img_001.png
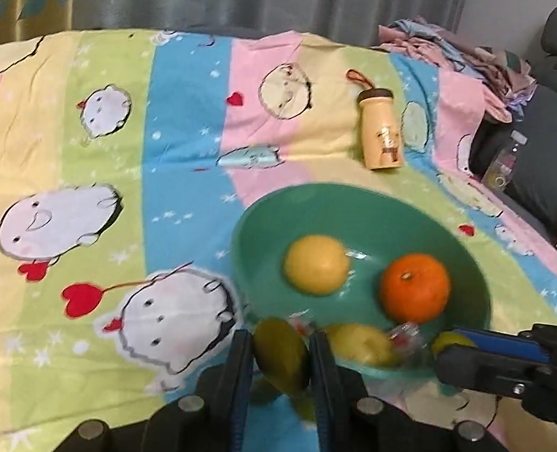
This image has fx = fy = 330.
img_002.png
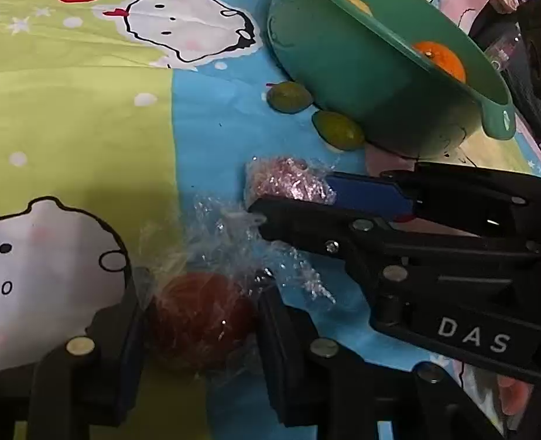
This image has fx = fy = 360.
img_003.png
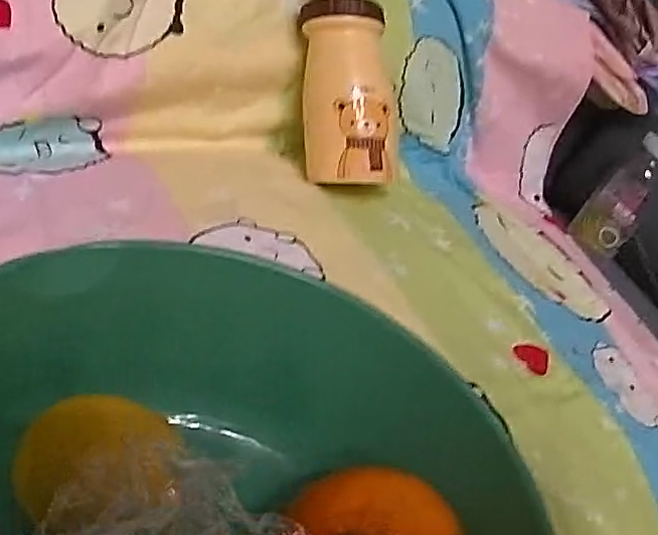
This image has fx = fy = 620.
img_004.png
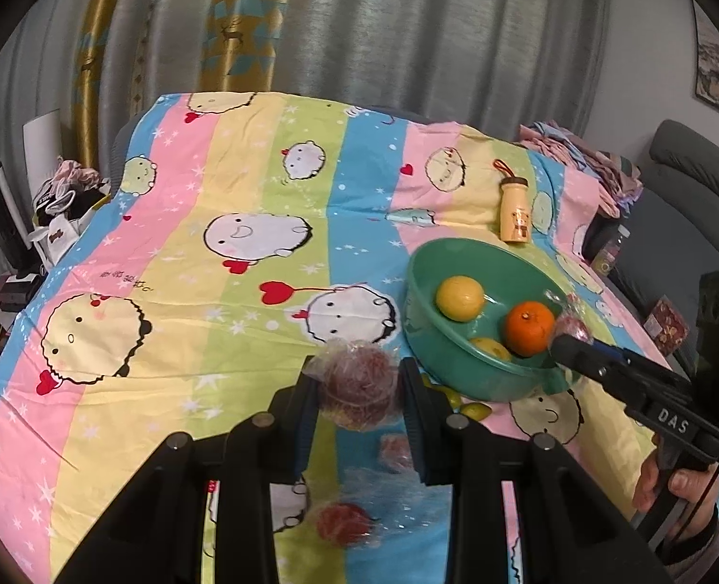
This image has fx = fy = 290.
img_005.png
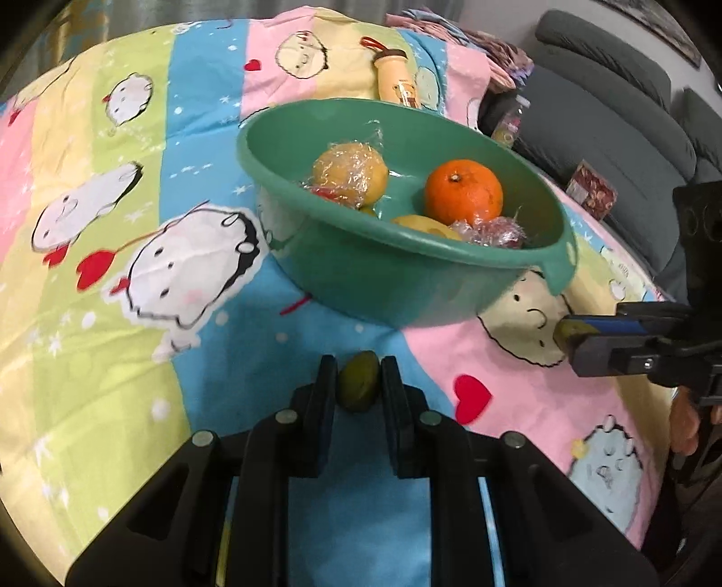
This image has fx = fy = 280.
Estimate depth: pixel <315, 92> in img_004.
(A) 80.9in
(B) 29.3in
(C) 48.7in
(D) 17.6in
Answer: (B)
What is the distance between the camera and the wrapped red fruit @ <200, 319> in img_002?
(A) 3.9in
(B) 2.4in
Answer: (A)
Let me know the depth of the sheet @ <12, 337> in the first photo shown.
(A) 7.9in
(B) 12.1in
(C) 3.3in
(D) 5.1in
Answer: (A)
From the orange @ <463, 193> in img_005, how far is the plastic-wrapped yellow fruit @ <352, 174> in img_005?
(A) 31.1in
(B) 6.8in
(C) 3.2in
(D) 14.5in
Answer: (C)
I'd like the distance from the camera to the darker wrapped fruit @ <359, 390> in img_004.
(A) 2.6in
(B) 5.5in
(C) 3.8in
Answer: (C)
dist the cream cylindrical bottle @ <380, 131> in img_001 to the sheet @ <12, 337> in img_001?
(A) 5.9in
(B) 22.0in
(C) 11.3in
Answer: (B)
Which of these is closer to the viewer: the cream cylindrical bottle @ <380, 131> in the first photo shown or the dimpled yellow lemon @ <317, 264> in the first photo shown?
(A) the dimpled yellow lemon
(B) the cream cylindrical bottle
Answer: (A)
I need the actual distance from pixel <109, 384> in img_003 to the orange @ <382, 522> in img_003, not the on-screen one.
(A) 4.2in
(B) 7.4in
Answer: (A)
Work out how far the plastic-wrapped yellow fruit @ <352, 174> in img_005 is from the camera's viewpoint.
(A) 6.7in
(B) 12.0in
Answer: (A)
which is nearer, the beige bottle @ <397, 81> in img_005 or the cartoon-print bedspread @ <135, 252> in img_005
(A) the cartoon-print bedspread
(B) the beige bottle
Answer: (A)
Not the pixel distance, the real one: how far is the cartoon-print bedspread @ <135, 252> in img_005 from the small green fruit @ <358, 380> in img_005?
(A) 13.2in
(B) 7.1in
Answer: (B)
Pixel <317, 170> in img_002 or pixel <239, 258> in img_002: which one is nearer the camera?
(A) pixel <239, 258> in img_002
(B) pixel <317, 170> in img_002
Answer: (A)
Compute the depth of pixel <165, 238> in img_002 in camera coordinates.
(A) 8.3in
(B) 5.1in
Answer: (B)
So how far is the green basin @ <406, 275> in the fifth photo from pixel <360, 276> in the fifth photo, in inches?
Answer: 0.7in.
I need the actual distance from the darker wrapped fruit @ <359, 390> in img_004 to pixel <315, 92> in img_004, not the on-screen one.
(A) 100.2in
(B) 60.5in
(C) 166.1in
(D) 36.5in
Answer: (D)
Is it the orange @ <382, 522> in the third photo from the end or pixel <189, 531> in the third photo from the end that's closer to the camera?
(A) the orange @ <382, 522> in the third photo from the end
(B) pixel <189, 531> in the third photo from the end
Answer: (B)
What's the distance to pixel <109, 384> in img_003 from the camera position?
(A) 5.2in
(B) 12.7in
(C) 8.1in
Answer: (C)
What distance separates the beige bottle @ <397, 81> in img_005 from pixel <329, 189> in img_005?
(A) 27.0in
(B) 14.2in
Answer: (B)
